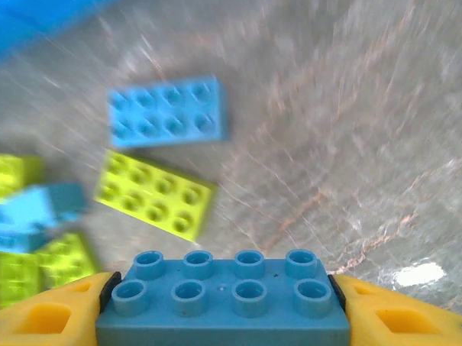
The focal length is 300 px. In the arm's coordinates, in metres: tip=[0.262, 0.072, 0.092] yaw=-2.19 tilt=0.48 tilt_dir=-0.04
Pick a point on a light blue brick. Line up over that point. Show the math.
Light blue brick: at (223, 318)
Spot straight below the gripper: (227, 290)
Error right in the image: about 0.007 m
Error up in the image: about 0.006 m (as if seen from straight overhead; perspective puts the point's pixel below the landing spot)
Image right, in the arm's axes = (cos(yaw), sin(yaw)) = (cos(-2.19), sin(-2.19)) = (-0.580, -0.814)
Image up, in the arm's axes = (-sin(yaw), cos(yaw)) = (0.814, -0.580)
Move = error right * image right + error up * image up = 0.007 * (-0.580, -0.814) + 0.006 * (0.814, -0.580) = (0.001, -0.009) m
Target = tip + move = (0.262, 0.072) + (0.001, -0.009) = (0.263, 0.063) m
Length of the move = sqrt(0.001^2 + (-0.009)^2) = 0.009 m
Lined up before the move (within 0.02 m)? 0.009 < 0.02, so yes
